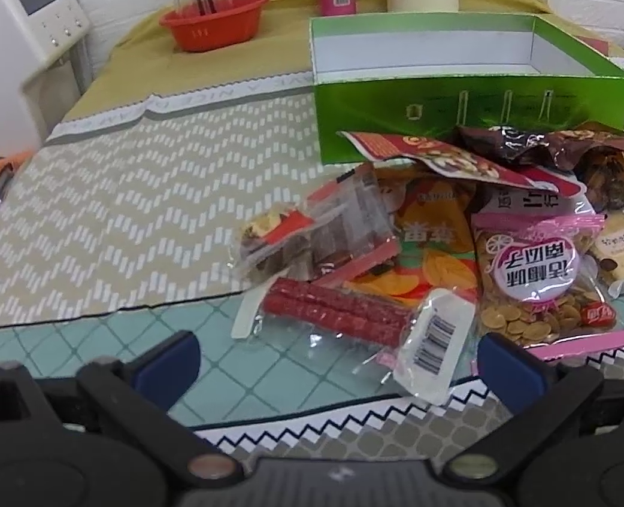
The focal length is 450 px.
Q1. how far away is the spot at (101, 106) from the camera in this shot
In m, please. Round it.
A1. 0.52

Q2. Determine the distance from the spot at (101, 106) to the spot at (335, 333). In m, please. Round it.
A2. 0.49

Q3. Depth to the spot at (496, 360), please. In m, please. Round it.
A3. 0.12

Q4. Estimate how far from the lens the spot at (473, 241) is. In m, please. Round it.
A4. 0.25

